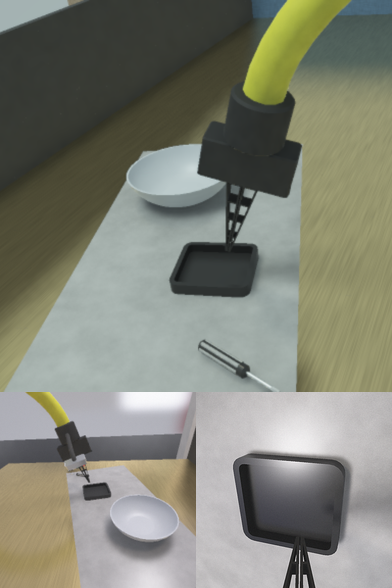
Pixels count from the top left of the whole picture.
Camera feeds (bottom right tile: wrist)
- Which is further off, the surface at column 206, row 515 or the tray located at column 290, row 500?
= surface at column 206, row 515
- What's the spatial distance between the tray located at column 290, row 500 and the surface at column 288, row 497 (meters)?
= 0.004
- what depth is the surface at column 273, row 512 at
(Unit: meters)
= 0.216
- Which is at a greater distance from the camera, the surface at column 363, row 437 or the surface at column 288, row 497?
= surface at column 288, row 497
